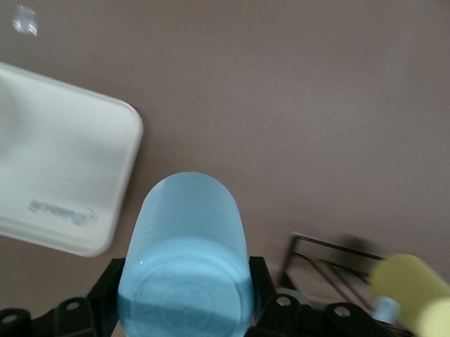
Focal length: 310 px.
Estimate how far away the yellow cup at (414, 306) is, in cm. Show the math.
Physical span: about 7.2 cm
Endpoints: (399, 322), (442, 277)
Apparent span = sqrt((442 - 399)^2 + (322 - 277)^2) = 62 px
Depth = focal length * physical span / apparent span = 310 * 7.2 / 62 = 36.0 cm
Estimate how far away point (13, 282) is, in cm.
43.2
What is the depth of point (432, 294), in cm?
32.3
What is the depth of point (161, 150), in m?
0.423
